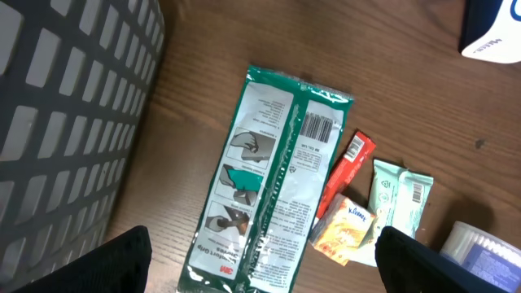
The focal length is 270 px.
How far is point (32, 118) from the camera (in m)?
0.123
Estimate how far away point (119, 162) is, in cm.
27.2
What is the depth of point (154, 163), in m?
0.330
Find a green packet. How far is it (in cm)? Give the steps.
Position in the image: (288, 122)
Opposite edges: (213, 177), (316, 210)
Size in the image = √((316 - 213)² + (210 - 177)²) = 108 px
True size ≈ 13.1 cm
Distance = focal length × true size / size in the image = 270 × 13.1 / 108 = 32.8 cm
